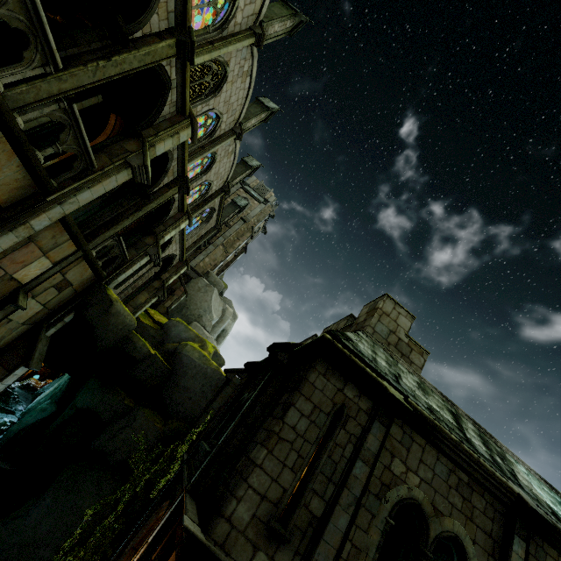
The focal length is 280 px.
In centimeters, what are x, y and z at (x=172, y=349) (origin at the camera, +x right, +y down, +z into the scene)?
(-736, 468, 1906)

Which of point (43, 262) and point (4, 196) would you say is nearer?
point (4, 196)

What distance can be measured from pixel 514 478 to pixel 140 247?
16.3 metres

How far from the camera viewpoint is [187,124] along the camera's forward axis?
10562 millimetres

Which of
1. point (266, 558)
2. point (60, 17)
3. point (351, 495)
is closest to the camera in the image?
point (266, 558)

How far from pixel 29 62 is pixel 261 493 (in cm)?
955

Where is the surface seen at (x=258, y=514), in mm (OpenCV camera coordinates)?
(-398, 4170, 4988)

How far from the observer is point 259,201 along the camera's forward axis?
37.2 metres

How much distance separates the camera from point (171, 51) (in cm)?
805

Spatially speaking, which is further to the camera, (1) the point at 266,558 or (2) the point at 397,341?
(2) the point at 397,341

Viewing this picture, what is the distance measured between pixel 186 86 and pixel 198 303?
21149 mm

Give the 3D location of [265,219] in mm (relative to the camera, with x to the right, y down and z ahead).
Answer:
(-2104, -8355, 38469)

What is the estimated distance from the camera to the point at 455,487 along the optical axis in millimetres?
6156

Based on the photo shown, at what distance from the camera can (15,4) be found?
4945 millimetres

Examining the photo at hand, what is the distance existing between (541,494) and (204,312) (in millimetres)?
25213

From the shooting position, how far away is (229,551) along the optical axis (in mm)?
4668

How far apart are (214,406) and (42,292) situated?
9.03m

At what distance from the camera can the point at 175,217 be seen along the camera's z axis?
50.8 feet

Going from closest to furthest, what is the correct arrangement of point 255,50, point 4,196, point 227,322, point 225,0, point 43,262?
point 4,196 < point 43,262 < point 225,0 < point 255,50 < point 227,322

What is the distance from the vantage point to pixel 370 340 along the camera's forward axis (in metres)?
8.28

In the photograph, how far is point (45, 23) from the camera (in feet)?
17.4

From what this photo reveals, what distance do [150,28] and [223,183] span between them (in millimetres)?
17380
